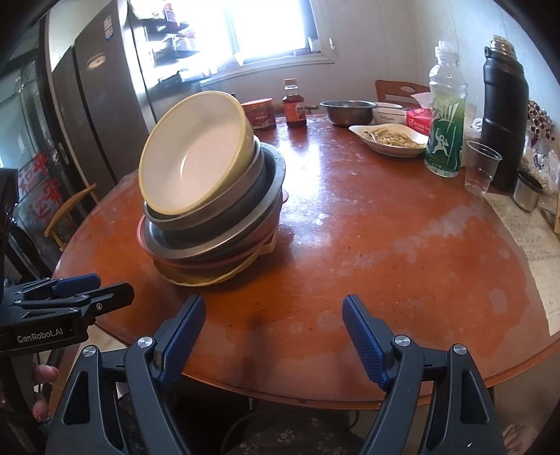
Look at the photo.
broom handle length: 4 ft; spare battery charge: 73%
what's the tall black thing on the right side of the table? it's a black flask-style bottle.
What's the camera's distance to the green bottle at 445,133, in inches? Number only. 8.9
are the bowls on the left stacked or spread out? stacked together, tilted over
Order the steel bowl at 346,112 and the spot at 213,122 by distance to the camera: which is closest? spot at 213,122
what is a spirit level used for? it's used to check whether a surface is perfectly horizontal or vertical.
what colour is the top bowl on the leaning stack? it's a cream or pale yellow colour.
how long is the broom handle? 4 ft
